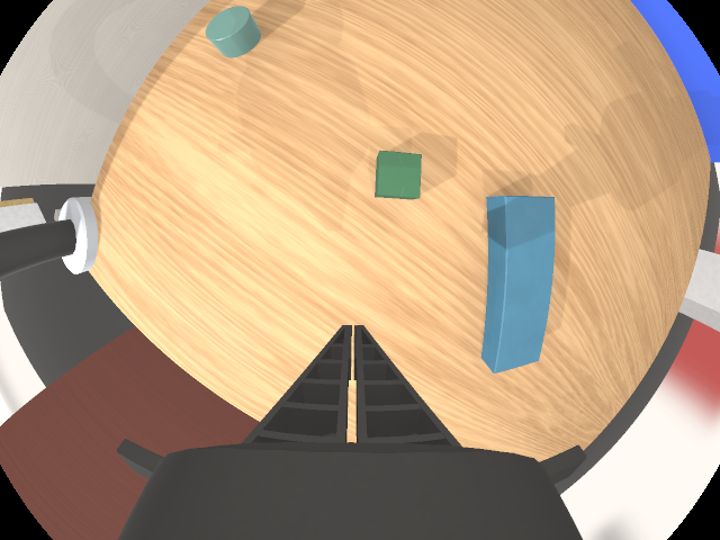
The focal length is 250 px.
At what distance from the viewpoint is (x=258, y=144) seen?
0.16 m

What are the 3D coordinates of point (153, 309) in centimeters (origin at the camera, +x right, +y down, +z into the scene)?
(-20.4, 3.9, 19.2)

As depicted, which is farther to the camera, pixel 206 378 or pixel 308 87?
pixel 206 378

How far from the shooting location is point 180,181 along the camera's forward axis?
0.546 feet

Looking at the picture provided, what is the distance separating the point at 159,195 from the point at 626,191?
48.8cm

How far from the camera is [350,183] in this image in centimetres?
17.2

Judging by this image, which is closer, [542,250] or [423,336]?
[542,250]

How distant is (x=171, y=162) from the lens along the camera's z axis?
6.38 inches

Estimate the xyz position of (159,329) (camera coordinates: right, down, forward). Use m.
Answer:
(-0.203, 0.060, 0.196)

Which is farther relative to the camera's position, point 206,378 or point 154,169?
point 206,378

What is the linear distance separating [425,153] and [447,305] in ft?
0.39

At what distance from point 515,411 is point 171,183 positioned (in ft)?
1.38

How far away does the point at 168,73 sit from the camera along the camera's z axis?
5.50 inches

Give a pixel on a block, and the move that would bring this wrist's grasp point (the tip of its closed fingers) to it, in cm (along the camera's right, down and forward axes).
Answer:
(398, 174), offset (2.7, -9.0, 2.6)

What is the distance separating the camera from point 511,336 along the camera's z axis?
0.17 metres

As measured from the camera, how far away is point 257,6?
0.13 meters

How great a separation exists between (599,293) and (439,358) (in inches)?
8.15

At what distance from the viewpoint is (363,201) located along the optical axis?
0.17 m

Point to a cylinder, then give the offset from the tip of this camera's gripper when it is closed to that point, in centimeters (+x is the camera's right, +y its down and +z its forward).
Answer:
[234,32], offset (-8.9, -20.7, -1.0)
